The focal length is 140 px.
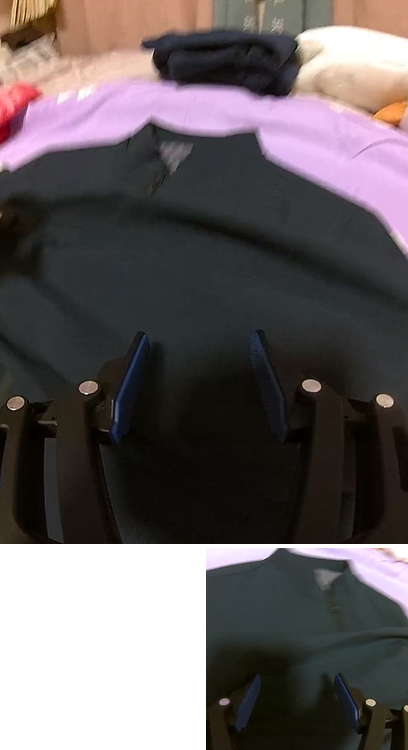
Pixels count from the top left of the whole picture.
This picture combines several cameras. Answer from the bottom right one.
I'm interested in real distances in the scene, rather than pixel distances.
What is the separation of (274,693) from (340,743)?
86 millimetres

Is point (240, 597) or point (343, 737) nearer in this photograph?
point (343, 737)

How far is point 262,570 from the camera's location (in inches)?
7.10

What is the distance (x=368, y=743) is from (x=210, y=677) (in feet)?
0.417

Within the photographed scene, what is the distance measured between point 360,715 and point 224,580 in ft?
0.696

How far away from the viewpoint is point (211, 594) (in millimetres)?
132

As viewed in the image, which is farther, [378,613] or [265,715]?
[378,613]

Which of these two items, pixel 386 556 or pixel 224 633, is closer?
pixel 224 633

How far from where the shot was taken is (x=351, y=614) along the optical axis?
0.695 feet

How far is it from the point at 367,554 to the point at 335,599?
293mm

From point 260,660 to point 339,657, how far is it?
88mm

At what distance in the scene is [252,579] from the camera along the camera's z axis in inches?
6.59

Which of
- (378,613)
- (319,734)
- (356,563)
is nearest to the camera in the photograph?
(319,734)

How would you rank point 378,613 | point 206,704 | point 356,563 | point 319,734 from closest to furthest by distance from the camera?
point 206,704
point 319,734
point 378,613
point 356,563

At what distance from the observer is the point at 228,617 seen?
0.130 meters

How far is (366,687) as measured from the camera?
0.156 m

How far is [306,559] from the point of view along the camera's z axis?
8.75 inches

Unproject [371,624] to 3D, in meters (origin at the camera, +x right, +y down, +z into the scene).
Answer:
(0.111, -0.040, 0.216)

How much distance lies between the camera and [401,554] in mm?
375

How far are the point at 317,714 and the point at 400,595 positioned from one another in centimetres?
46.4

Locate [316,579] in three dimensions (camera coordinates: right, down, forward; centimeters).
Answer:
(1.8, -11.7, 21.3)

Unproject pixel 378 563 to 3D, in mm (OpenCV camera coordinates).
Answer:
(248, -282, 359)

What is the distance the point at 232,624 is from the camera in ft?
0.421
